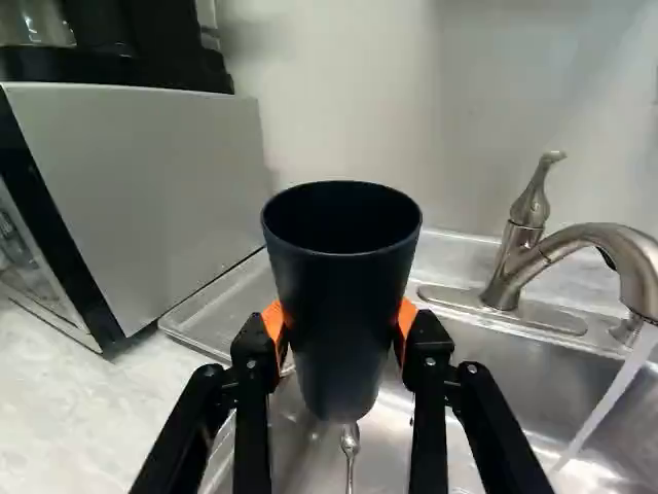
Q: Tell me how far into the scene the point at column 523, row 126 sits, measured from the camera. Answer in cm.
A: ~37.2 cm
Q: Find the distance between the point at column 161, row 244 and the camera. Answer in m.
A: ~0.328 m
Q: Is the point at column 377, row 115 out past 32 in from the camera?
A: No
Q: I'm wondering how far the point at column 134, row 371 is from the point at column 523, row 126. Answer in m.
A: ~0.647 m
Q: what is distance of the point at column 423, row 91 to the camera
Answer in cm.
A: ~39.6 cm
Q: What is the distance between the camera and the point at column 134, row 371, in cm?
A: ~29.2 cm
